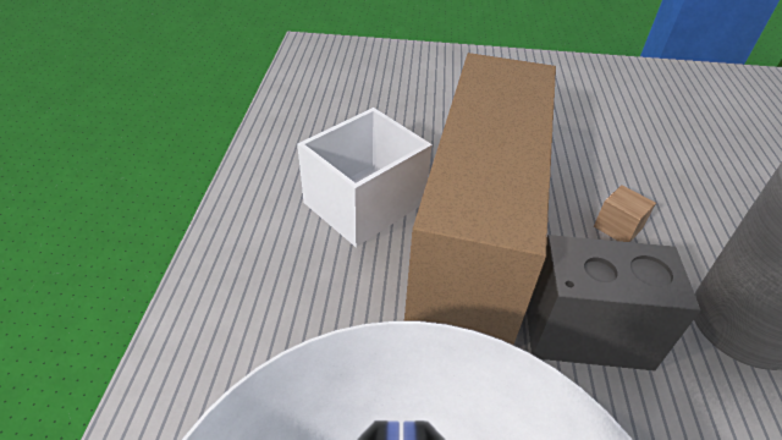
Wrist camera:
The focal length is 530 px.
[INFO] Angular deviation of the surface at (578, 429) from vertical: 3°
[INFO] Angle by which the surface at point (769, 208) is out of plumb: 1°
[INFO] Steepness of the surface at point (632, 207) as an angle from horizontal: 1°
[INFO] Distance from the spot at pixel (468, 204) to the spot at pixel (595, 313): 4 inches
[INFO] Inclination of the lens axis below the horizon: 45°
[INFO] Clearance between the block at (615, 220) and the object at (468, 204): 2 inches
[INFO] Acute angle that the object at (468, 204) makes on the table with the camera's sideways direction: 76°
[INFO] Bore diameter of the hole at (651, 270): 1 inch
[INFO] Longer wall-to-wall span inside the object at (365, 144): 3 inches
